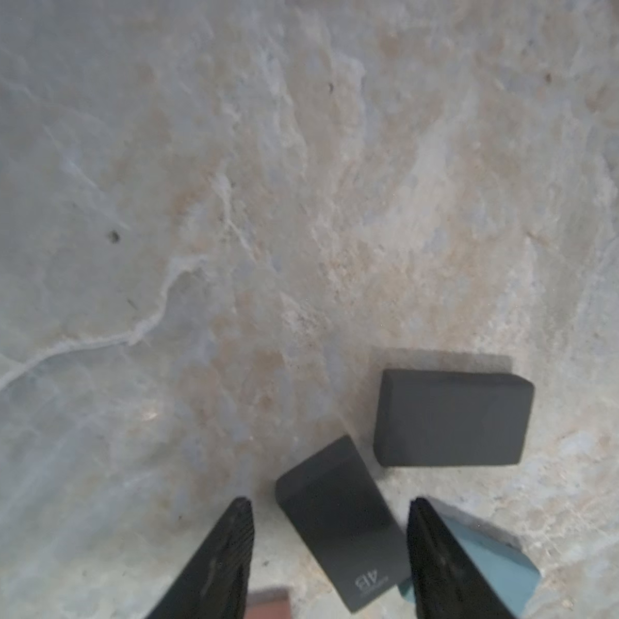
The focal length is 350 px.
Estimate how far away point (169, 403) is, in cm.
9.0
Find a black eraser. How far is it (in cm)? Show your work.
Pixel: (451, 418)
Endpoints: (452, 465), (455, 372)
Size in the image = √((455 - 452)² + (465 - 372)²) = 93 px
Physical size ≈ 2.6 cm
Distance = focal length · physical size / size in the image = 350 · 2.6 / 93 = 9.8 cm
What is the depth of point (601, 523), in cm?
13.0
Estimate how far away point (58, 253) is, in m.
0.079
